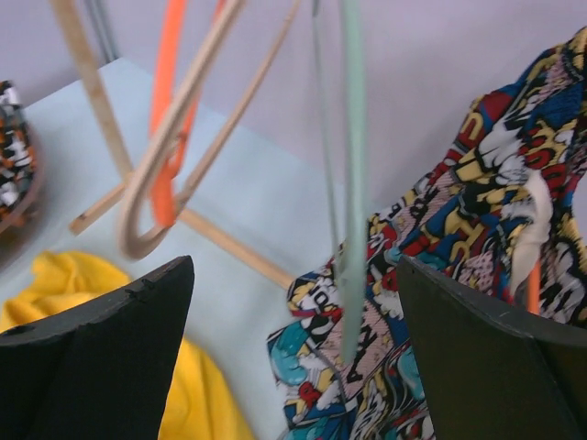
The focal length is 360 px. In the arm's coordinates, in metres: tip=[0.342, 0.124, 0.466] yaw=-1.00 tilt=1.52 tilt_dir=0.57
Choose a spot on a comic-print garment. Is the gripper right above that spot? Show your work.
Comic-print garment: pixel (463, 215)
Going straight down, the gripper lands at: (254, 416)
Gap right in the picture ≈ 0.172 m
Gap up in the picture ≈ 0.125 m
Picture right, in the arm's axes = (cos(yaw), sin(yaw)) = (cos(-1.00), sin(-1.00)) = (0.540, -0.841)
Picture up, in the arm's axes = (-sin(yaw), cos(yaw)) = (0.841, 0.540)
Move = gap right · picture right + gap up · picture up = 0.172 · (0.540, -0.841) + 0.125 · (0.841, 0.540) = (0.198, -0.077) m
Goal = tip + move = (0.342, 0.124) + (0.198, -0.077) = (0.540, 0.047) m
Distance to move = √(0.198² + (-0.077)²) = 0.212 m
Lined up (within 0.02 m)? 0.212 ≥ 0.02, so no
